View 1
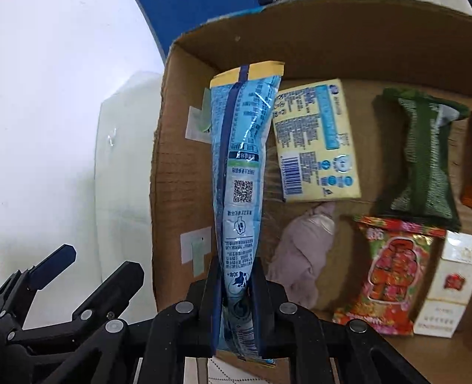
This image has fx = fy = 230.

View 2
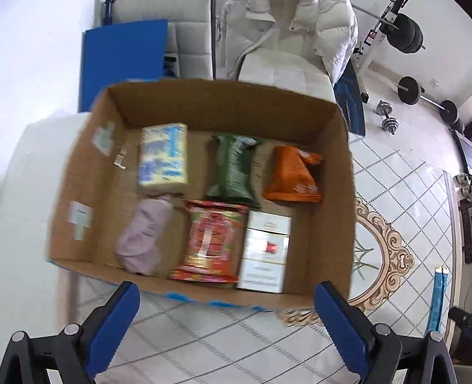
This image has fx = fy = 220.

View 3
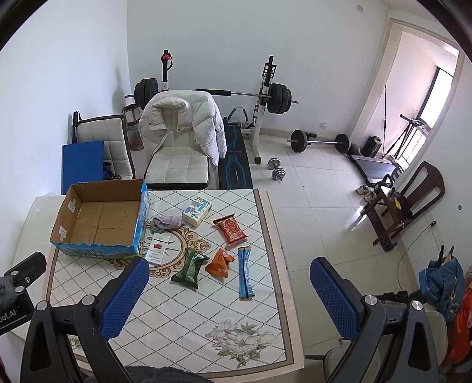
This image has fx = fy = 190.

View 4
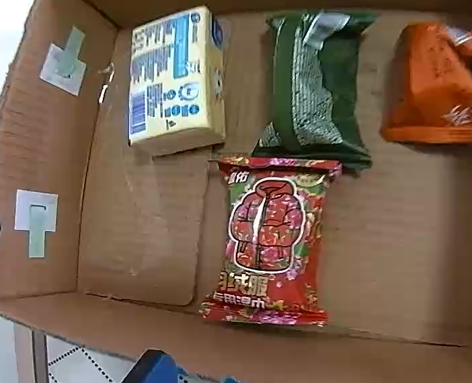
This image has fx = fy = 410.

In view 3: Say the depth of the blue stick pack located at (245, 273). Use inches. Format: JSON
{"answer_in": 20.7}
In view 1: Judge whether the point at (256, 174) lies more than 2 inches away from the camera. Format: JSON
{"answer": true}
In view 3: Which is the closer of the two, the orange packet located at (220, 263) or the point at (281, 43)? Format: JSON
{"answer": "orange packet located at (220, 263)"}
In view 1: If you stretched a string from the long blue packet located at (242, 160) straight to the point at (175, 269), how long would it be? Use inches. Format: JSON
{"answer_in": 5.5}
